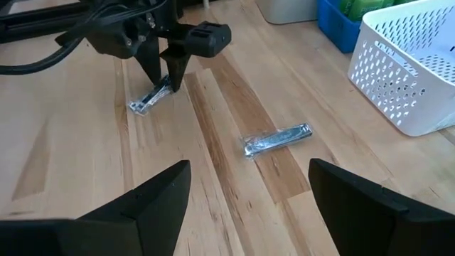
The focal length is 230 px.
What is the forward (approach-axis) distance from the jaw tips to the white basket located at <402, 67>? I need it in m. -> About 0.153 m.
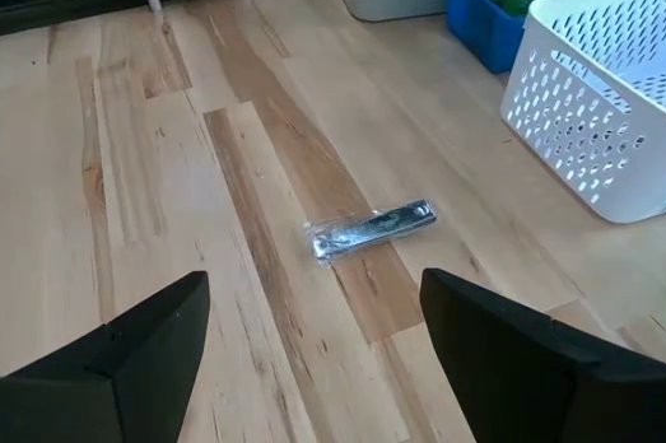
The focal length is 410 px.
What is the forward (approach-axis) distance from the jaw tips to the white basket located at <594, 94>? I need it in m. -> About 0.155 m.
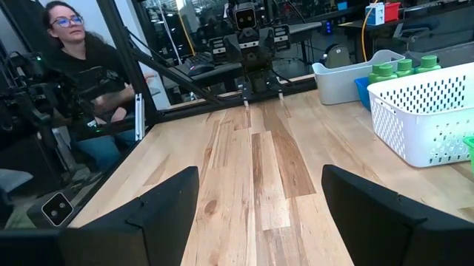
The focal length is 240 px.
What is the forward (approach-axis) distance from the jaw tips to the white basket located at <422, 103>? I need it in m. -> About 0.315 m.
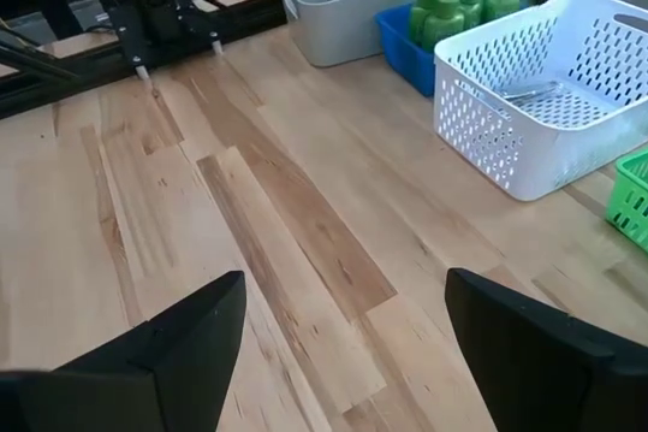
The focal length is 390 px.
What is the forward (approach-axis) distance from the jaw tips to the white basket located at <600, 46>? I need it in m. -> About 0.324 m.
